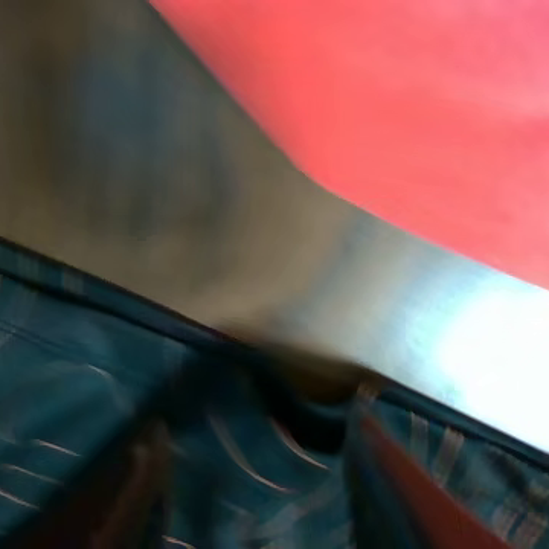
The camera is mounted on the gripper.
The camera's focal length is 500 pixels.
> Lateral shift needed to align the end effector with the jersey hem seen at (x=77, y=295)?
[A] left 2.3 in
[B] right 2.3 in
A
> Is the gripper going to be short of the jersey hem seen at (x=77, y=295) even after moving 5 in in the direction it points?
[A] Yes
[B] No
B
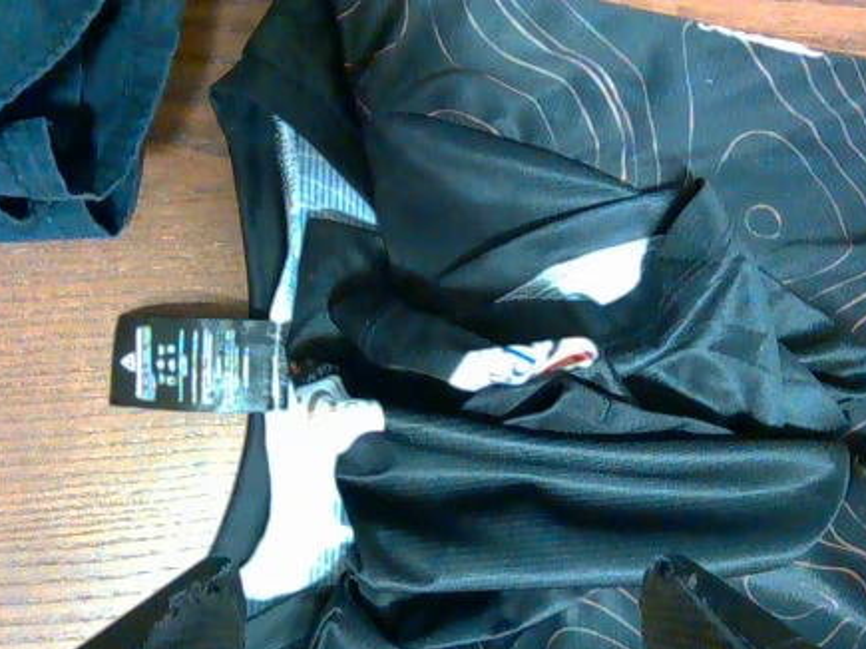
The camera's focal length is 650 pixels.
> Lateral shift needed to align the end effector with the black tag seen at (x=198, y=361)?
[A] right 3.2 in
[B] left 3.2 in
B
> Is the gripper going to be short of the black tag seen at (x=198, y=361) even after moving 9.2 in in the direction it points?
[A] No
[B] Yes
A
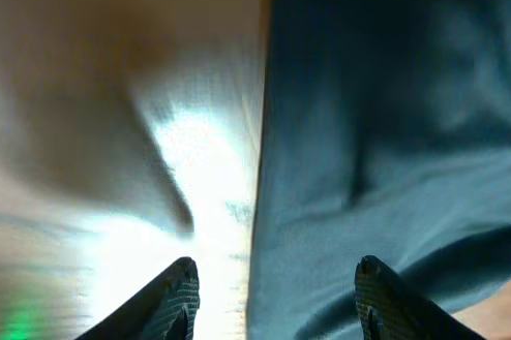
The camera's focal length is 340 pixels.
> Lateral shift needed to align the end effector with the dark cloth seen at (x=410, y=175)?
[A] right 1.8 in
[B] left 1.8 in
A
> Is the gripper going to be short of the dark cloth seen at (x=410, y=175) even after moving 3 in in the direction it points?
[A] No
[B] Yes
A
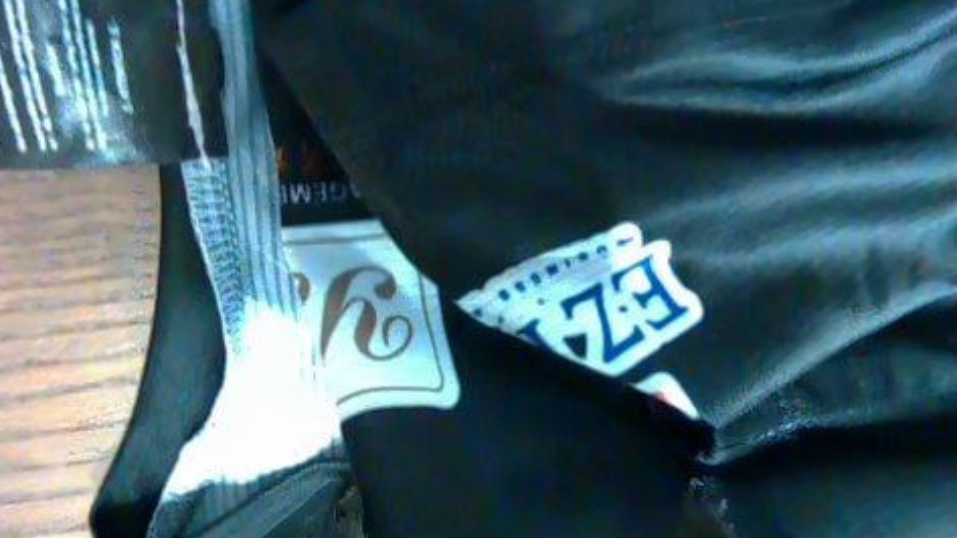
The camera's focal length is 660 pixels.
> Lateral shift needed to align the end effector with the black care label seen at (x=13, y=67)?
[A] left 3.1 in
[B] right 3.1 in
A
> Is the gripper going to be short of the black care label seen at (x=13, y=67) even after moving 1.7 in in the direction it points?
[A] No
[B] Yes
A
